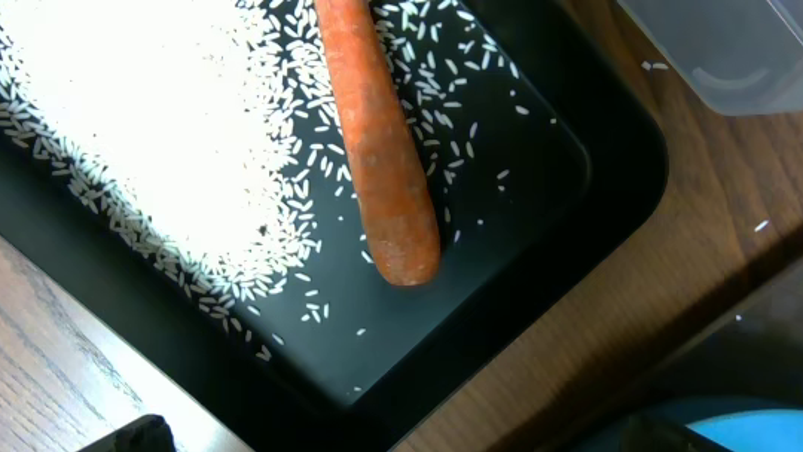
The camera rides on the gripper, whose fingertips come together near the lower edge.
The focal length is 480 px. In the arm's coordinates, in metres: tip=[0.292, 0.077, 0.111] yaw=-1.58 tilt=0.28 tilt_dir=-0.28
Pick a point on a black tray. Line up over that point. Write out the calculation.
Black tray: at (323, 425)
Going straight down, the gripper lands at: (372, 294)
Gap right in the picture ≈ -0.022 m
Gap up in the picture ≈ -0.060 m
Picture right, in the arm's axes = (cos(yaw), sin(yaw)) = (cos(-1.58), sin(-1.58)) = (-0.009, -1.000)
Picture up, in the arm's axes = (-sin(yaw), cos(yaw)) = (1.000, -0.009)
Move = gap right × picture right + gap up × picture up = -0.022 × (-0.009, -1.000) + (-0.060) × (1.000, -0.009) = (-0.060, 0.023) m
Target = tip + move = (0.292, 0.077) + (-0.060, 0.023) = (0.232, 0.100) m
Length of the move = √((-0.060)² + 0.023²) = 0.064 m
Lined up already (within 0.02 m)? 0.064 ≥ 0.02, so no
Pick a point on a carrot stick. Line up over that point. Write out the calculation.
Carrot stick: at (388, 179)
Going straight down, the gripper lands at: (372, 294)
Gap right in the picture ≈ 0.006 m
Gap up in the picture ≈ 0.050 m
Picture right, in the arm's axes = (cos(yaw), sin(yaw)) = (cos(-1.58), sin(-1.58)) = (-0.009, -1.000)
Picture up, in the arm's axes = (-sin(yaw), cos(yaw)) = (1.000, -0.009)
Move = gap right × picture right + gap up × picture up = 0.006 × (-0.009, -1.000) + 0.050 × (1.000, -0.009) = (0.050, -0.006) m
Target = tip + move = (0.292, 0.077) + (0.050, -0.006) = (0.342, 0.071) m
Length of the move = √(0.050² + (-0.006)²) = 0.050 m
Lined up already (within 0.02 m)? 0.050 ≥ 0.02, so no
